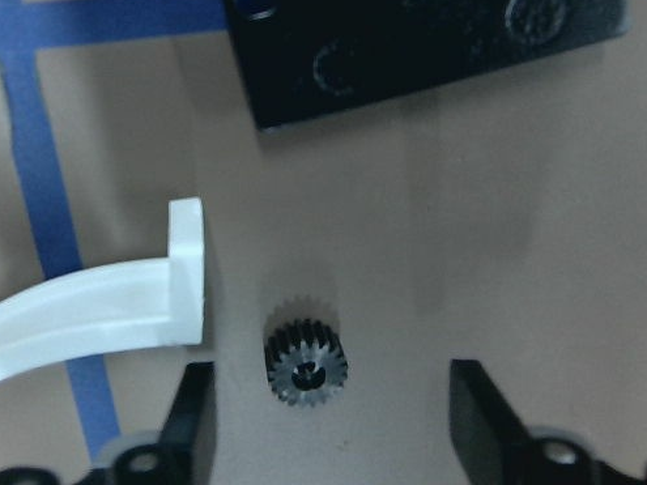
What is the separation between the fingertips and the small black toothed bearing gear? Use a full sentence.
Measured from the fingertips, the small black toothed bearing gear is 0.5 in away.
